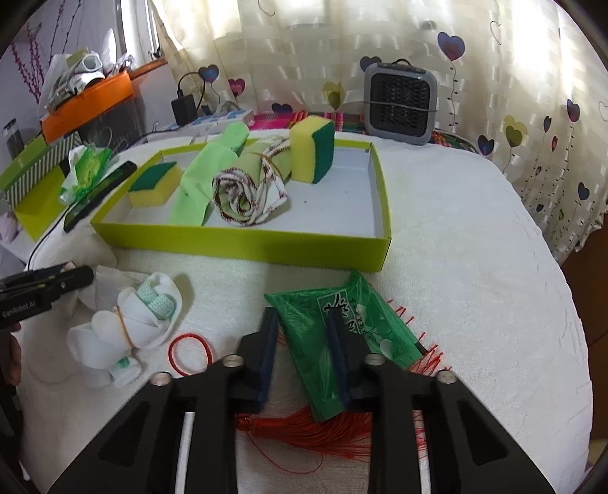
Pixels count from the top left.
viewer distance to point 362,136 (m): 0.351
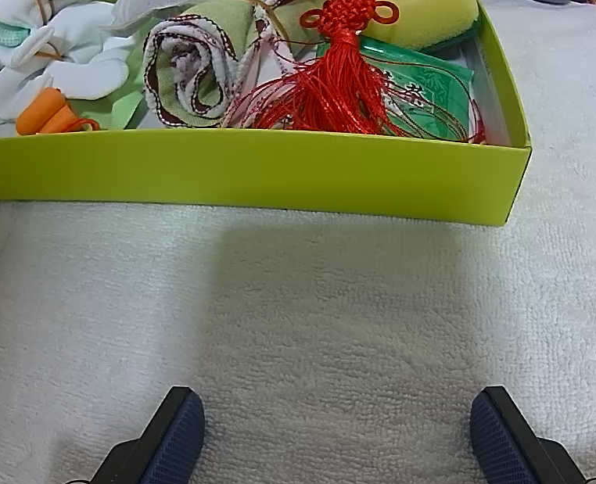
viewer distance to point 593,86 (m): 0.215
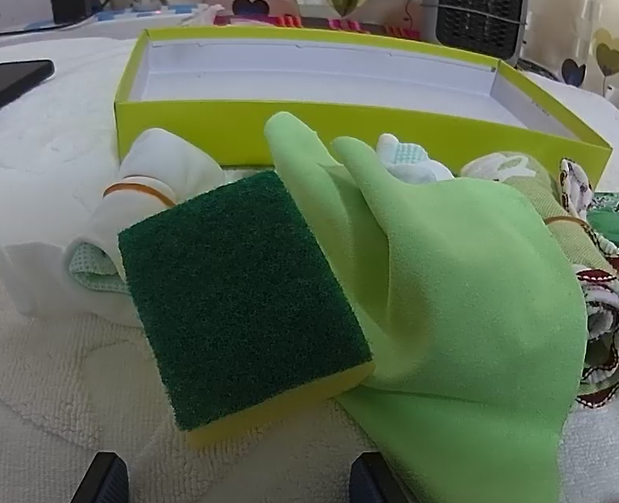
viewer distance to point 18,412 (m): 0.115
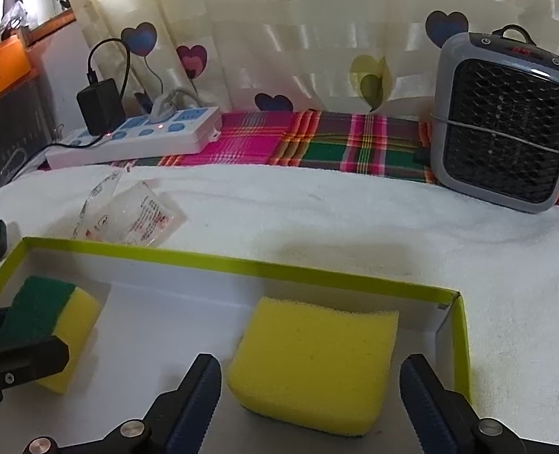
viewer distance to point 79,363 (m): 0.153
